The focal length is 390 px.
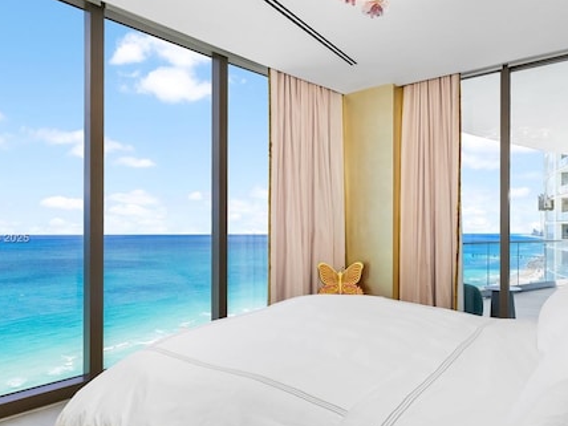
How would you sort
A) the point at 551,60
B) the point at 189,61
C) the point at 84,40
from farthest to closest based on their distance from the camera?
the point at 189,61 > the point at 551,60 > the point at 84,40

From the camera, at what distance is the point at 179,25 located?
9.36 feet

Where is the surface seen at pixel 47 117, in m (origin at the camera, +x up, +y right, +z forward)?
(1.06, -2.66, 4.45)

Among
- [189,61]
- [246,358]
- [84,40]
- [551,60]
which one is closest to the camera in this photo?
[246,358]

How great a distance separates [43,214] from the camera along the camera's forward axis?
412 centimetres

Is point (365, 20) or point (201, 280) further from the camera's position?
point (201, 280)

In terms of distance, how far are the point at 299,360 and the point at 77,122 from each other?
93.5 inches

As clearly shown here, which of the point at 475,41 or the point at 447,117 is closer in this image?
the point at 475,41

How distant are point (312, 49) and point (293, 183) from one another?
121 centimetres

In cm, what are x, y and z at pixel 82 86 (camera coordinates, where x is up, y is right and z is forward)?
(85, -137, 272)

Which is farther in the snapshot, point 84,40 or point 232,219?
point 232,219

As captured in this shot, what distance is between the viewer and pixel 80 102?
274 centimetres

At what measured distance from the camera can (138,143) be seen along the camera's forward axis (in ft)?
18.6

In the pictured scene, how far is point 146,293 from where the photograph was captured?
6005 mm

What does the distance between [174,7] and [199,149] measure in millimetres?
3392

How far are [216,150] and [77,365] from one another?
221 centimetres

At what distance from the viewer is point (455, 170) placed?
3.71 metres

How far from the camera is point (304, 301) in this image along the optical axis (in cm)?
217

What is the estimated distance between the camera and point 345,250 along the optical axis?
4.27 meters

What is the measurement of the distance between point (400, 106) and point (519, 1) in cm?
160

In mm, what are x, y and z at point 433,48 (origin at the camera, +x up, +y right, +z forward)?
(1304, 1195, 3199)

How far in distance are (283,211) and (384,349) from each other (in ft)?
7.82

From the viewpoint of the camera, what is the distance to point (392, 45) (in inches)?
124
